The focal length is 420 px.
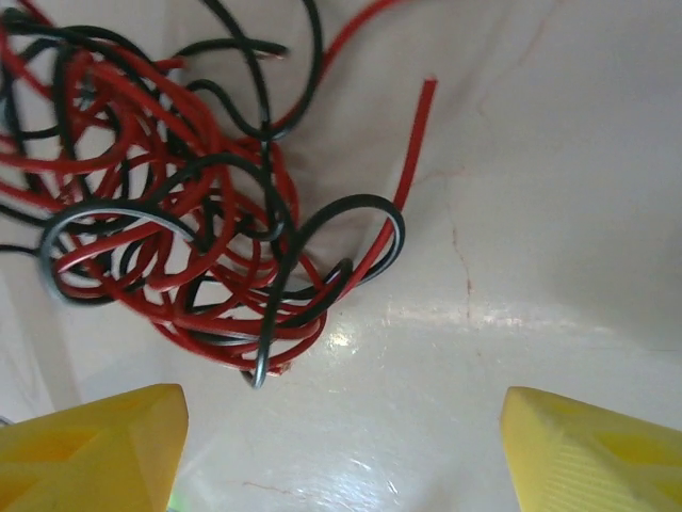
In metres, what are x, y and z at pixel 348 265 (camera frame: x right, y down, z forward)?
(0.003, 0.003, 0.135)

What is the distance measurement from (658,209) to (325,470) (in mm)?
170

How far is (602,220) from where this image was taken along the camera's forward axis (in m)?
0.099

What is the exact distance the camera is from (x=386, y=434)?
16.5 centimetres

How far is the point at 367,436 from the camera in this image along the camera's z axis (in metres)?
0.172

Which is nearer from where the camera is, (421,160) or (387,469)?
(421,160)

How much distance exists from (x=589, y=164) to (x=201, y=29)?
0.429ft

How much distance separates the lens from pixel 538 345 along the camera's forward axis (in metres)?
0.119

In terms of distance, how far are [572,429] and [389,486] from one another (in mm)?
125

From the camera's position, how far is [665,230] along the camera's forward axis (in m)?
0.094

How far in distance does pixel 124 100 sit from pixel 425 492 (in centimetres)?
17.5

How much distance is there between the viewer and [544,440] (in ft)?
0.251

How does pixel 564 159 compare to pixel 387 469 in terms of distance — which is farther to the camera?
pixel 387 469

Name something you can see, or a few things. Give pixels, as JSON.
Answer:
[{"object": "tangled cables", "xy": [181, 213]}]

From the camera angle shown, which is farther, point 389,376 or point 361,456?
point 361,456

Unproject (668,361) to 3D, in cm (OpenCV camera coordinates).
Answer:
(8.1, 2.6, 10.2)

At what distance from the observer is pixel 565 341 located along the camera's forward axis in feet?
0.375

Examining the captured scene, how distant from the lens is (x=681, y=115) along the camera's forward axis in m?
0.086
